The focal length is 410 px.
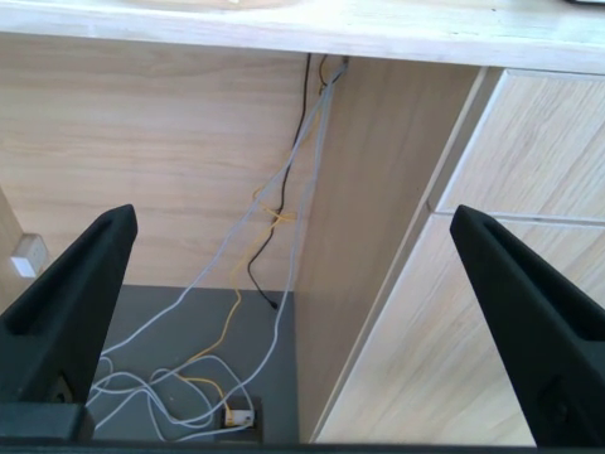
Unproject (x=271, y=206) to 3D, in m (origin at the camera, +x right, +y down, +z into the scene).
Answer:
(-0.074, -0.047, 1.009)

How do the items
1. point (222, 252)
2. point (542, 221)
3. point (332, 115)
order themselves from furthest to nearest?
point (222, 252)
point (332, 115)
point (542, 221)

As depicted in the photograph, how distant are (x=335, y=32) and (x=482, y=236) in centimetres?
16.6

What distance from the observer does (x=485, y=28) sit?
0.864 feet

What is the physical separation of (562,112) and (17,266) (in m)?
1.135

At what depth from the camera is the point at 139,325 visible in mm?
1119

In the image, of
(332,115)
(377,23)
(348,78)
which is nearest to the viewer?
(377,23)

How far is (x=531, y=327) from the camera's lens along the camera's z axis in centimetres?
9.9

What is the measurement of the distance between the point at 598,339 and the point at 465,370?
521mm

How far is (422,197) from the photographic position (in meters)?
0.369

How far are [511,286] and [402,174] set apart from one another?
13.15 inches

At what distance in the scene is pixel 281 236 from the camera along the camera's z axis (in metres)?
1.077

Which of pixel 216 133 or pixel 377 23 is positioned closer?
pixel 377 23

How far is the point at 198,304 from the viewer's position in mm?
1178

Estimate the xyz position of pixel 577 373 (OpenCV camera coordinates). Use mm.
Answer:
(51, 27, 84)

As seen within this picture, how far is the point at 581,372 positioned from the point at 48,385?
10.0 centimetres

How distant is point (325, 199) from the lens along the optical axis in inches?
32.63

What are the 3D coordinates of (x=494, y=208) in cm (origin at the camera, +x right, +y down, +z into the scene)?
(15.1, -1.4, 35.2)

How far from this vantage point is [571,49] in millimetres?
262

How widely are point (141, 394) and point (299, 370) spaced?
1.286 ft

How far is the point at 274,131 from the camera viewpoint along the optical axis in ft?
2.847

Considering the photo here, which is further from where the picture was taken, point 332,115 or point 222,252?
point 222,252
